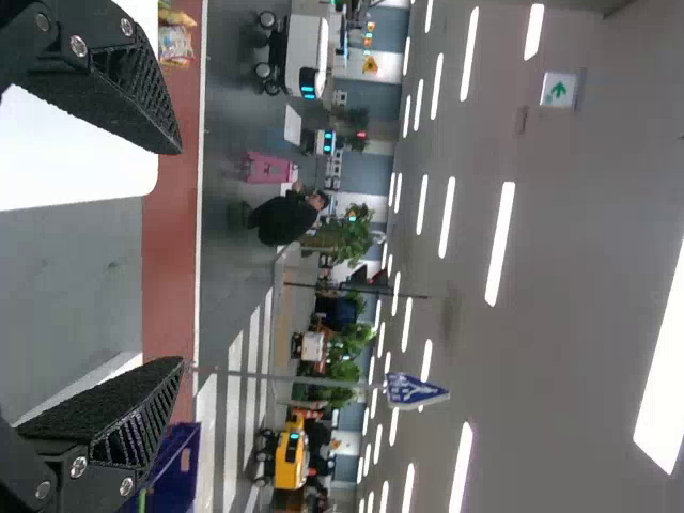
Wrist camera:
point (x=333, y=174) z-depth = 10771 millimeters
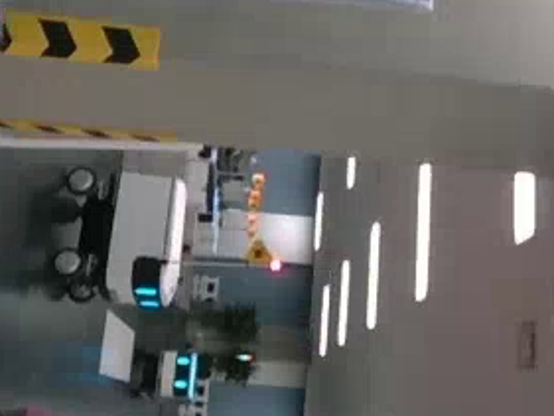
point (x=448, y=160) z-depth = 3050 millimeters
